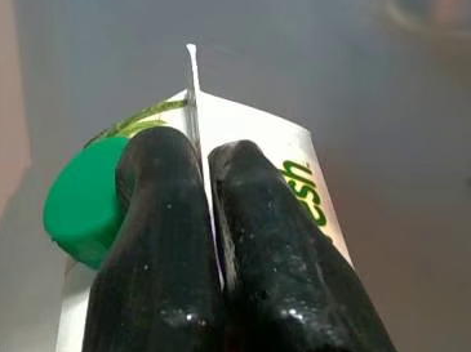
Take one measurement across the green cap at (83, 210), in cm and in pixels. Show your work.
True span ≈ 2.7 cm
Endpoints: (66, 252), (115, 134)
Span in the image = sqrt((115 - 66)^2 + (252 - 134)^2) = 128 px
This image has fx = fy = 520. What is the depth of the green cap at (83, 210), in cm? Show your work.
Distance = focal length * true span / span in the image = 520 * 2.7 / 128 = 11.0 cm
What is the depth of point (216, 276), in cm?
6.3
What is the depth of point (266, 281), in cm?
6.1
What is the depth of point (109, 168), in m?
0.109
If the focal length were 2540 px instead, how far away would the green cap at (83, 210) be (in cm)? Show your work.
Distance = focal length * true span / span in the image = 2540 * 2.7 / 128 = 53.6 cm
